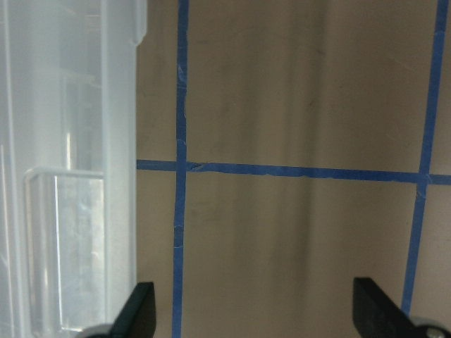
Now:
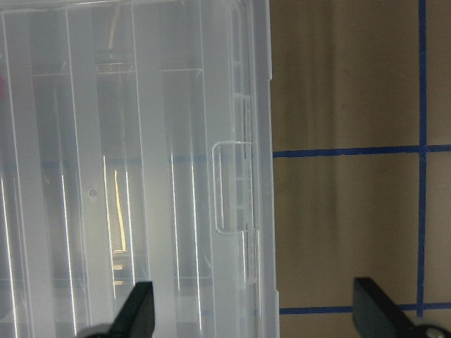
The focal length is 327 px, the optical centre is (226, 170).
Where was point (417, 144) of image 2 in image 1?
[416, 170]
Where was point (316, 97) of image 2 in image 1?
[272, 87]
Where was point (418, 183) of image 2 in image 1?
[411, 227]
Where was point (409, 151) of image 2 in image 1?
[402, 179]
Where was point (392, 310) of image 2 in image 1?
on the gripper
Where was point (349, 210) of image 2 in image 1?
[306, 256]
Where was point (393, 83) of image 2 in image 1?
[390, 76]
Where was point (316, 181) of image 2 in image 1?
[262, 210]
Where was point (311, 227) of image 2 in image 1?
[250, 274]
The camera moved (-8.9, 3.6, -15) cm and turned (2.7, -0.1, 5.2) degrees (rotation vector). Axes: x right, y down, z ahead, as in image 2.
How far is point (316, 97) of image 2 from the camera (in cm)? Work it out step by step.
Match in image 1: (272, 87)
Lens distortion: small
Corrected for the turn = (272, 87) rotated by (-2.7, 0.1, -5.2) degrees = (265, 99)
Shift in x = 265 - 316 = -51 px
Pixels from centre = 265 - 226 = 39 px
Depth = (focal length × move right - pixels from centre × move ahead) / shift = (327 × (-8.9) - 39 × (-15)) / (-51) = (-2910.3 - (-585)) / (-51) = -2325.3 / (-51) = 45.6 cm
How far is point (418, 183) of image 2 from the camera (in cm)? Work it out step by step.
Match in image 1: (411, 227)
Lens distortion: small
Corrected for the turn = (411, 227) rotated by (-2.7, 0.1, -5.2) degrees = (418, 226)
Shift in y = 226 - 183 = 43 px
Pixels from centre = 226 - 170 = 56 px
Depth = (focal length × move down - pixels from centre × move ahead) / shift = (327 × 3.6 - 56 × (-15)) / 43 = (1177.2 - (-840)) / 43 = 2017.2 / 43 = 46.9 cm
